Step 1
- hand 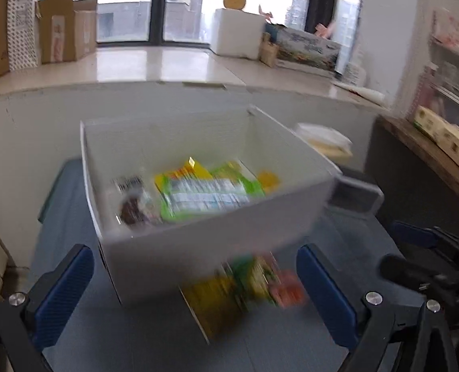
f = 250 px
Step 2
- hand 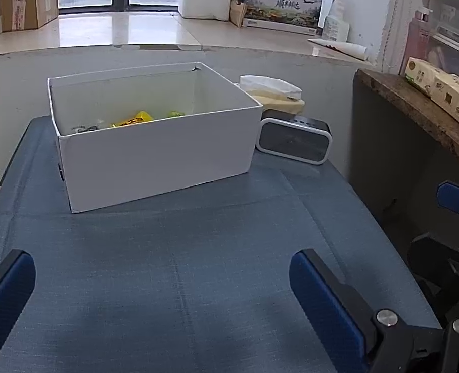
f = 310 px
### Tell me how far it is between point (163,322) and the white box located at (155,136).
Approx. 214 millimetres.

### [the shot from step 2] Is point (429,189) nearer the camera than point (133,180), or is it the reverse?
Point (133,180).

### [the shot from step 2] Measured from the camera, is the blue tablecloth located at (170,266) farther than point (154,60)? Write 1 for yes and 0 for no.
0

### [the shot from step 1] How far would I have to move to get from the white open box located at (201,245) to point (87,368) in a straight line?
Approx. 174 millimetres.

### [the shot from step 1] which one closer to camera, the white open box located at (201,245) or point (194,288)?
The white open box located at (201,245).

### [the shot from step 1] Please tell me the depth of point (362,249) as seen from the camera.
Approx. 355 millimetres.

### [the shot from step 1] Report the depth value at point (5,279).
Approx. 616 millimetres.

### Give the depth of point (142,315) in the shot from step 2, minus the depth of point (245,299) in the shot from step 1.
50 millimetres.

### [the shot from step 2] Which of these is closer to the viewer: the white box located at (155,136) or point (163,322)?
Point (163,322).

